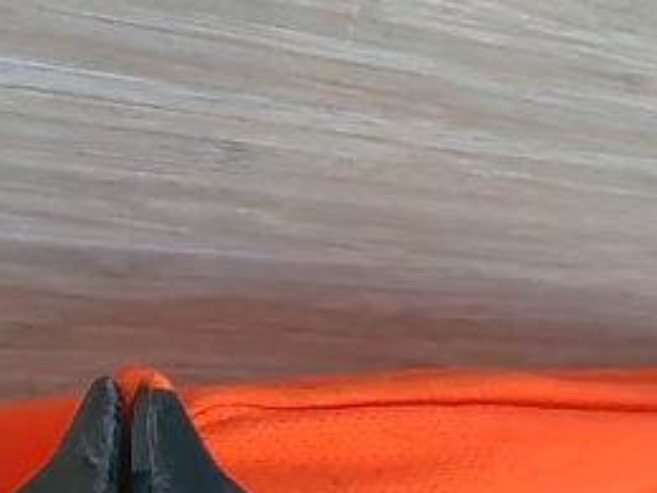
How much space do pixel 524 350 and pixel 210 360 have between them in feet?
0.319

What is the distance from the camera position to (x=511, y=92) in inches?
10.95

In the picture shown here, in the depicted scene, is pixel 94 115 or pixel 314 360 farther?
pixel 314 360

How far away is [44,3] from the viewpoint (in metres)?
0.207

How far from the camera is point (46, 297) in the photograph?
212 mm

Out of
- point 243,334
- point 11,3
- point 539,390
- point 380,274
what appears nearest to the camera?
point 11,3

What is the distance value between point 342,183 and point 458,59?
47 millimetres

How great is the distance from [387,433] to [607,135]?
0.111m

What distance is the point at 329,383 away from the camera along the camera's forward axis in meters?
0.251

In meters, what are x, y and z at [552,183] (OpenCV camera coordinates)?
(0.060, -0.017, 0.289)

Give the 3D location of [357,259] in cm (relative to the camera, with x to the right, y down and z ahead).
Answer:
(0.7, 0.3, 25.5)

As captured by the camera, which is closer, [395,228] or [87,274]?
[87,274]

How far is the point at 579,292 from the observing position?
0.298 meters

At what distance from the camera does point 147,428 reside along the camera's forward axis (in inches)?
4.81

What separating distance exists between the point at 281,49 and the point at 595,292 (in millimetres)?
122

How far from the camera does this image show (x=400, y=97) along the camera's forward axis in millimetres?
259

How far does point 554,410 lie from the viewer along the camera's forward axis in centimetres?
28.2

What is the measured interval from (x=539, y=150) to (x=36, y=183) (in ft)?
0.467

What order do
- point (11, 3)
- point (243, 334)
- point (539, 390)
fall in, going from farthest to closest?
point (539, 390) → point (243, 334) → point (11, 3)

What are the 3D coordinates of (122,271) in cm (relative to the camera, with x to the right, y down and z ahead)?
(-4.7, 0.6, 22.1)

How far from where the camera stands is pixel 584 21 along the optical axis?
291 millimetres

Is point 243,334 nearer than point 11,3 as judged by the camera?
No

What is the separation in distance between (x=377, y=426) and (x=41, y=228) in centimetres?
9.7
